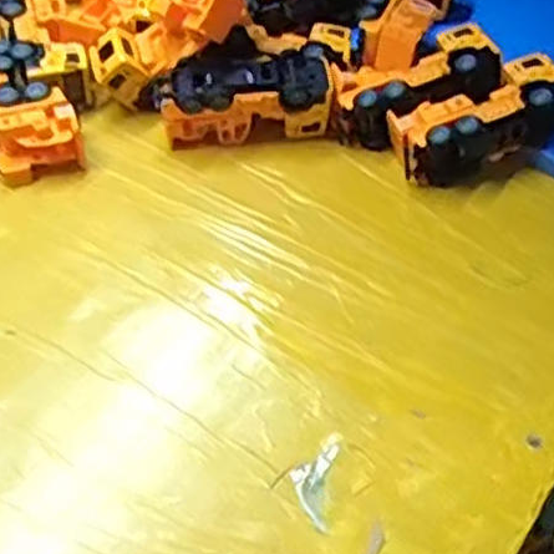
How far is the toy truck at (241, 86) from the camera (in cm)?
53.2
